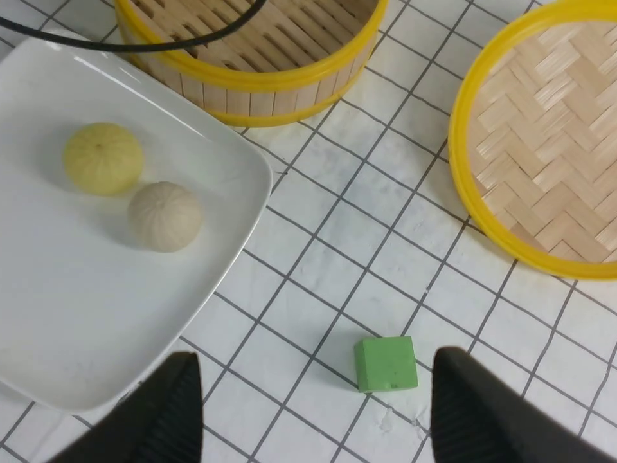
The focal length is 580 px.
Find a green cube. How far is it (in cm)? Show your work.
Location: (384, 354)
Edges: (383, 337), (388, 390)
Size in pixels = sqrt((388 - 383)^2 + (390 - 337)^2) = 53 px
Physical size: about 3.5 cm
Distance = focal length * physical size / size in pixels = 580 * 3.5 / 53 = 38.3 cm
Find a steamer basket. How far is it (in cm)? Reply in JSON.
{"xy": [267, 76], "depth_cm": 42.8}
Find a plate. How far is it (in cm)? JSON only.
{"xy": [9, 261], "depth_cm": 42.4}
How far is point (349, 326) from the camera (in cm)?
43.4
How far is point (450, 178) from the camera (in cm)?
48.6
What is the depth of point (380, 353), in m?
0.393
